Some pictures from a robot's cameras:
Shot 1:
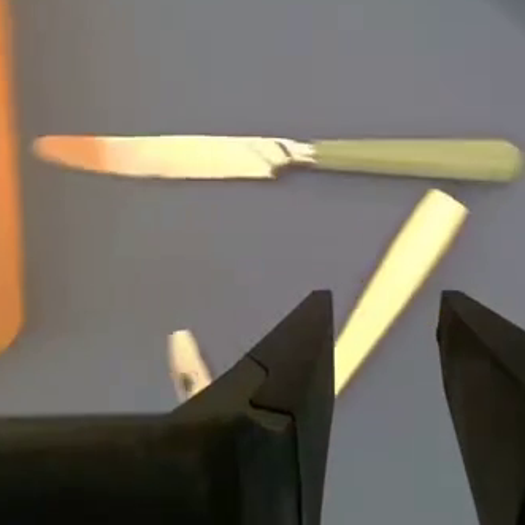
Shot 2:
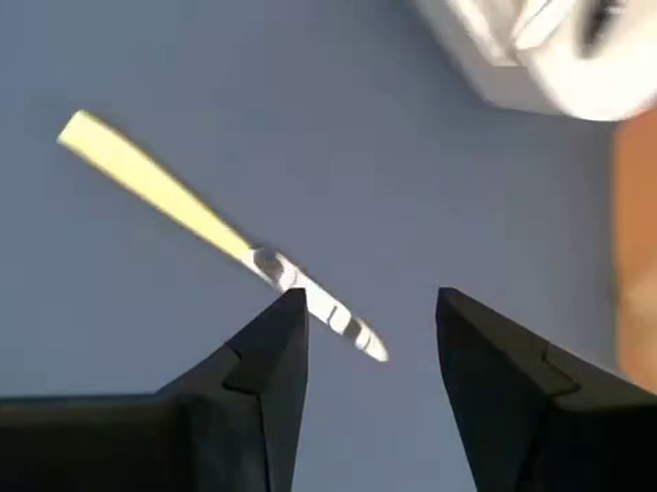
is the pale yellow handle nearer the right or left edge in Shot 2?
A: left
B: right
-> A
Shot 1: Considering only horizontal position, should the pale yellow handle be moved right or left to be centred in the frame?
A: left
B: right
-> A
